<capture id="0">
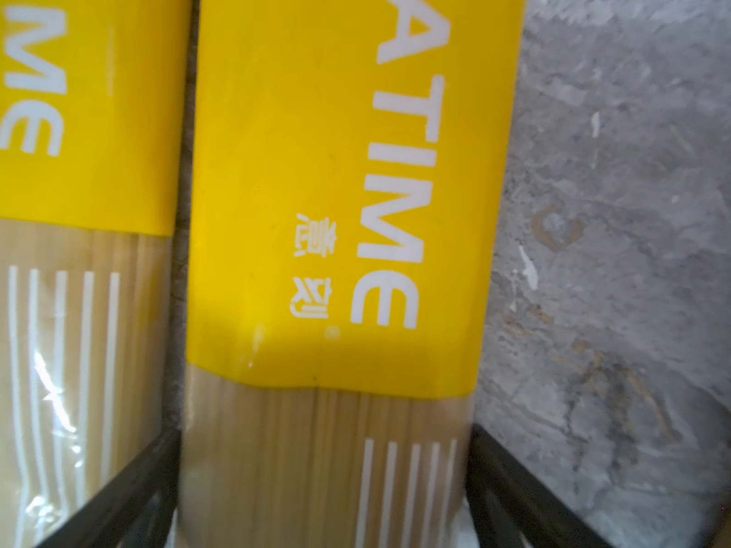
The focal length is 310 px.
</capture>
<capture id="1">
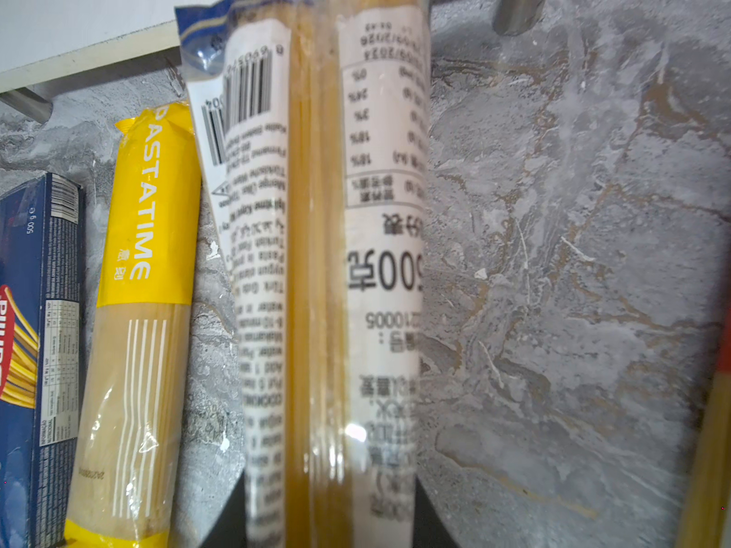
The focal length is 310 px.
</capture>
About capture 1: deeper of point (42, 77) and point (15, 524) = point (42, 77)
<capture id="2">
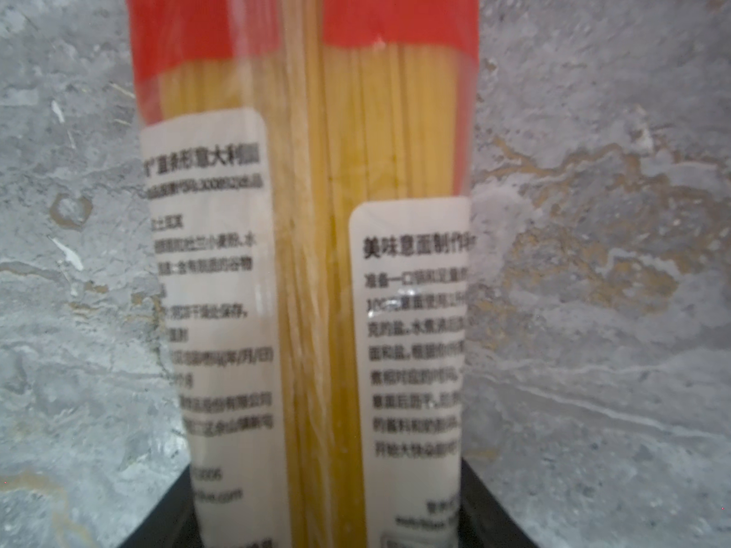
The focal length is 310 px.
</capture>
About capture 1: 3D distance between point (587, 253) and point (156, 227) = 10.1 in
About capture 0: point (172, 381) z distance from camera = 3.8 in
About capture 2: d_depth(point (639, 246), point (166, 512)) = 1.8 in
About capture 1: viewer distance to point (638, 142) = 6.9 in
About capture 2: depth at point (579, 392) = 4.2 in
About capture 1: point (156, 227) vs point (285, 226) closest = point (285, 226)
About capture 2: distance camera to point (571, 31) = 3.8 in
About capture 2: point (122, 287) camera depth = 3.5 in
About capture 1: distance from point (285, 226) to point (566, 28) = 8.7 in
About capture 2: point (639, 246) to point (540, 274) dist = 1.1 in
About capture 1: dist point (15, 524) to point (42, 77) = 12.3 in
